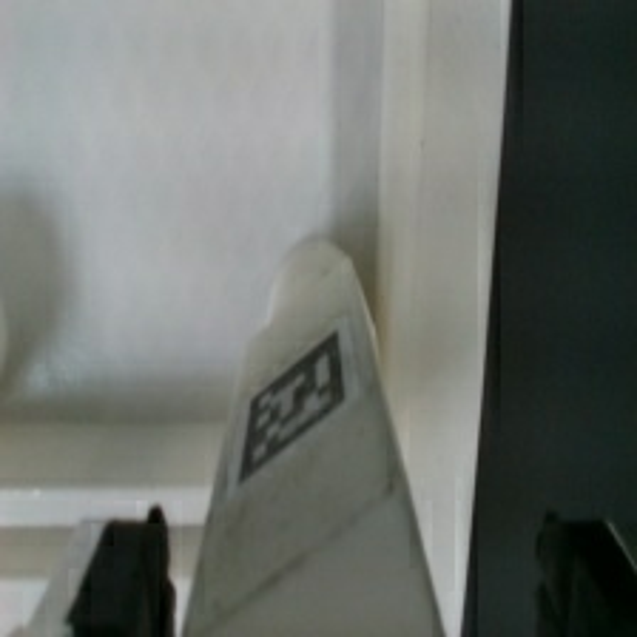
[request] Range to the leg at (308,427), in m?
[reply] 0.075 m
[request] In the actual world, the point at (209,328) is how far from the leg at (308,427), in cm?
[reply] 7.3 cm
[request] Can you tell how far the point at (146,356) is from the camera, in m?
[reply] 0.140 m
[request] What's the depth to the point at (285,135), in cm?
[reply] 13.3 cm
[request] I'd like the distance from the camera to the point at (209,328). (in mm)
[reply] 140 mm
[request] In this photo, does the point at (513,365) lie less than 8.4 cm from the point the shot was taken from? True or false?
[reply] false
